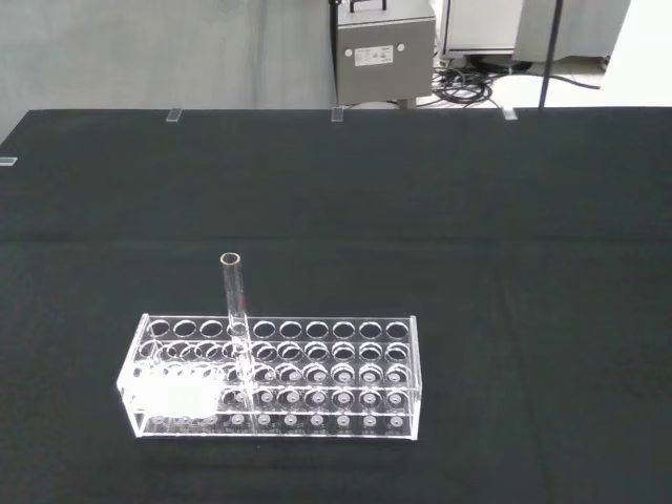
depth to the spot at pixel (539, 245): 0.77 metres
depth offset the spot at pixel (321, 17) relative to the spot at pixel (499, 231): 0.86 metres
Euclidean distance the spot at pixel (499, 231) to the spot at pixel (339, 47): 1.46 metres
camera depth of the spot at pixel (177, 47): 1.51 metres
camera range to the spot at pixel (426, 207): 0.83 metres
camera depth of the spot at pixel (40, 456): 0.56 metres
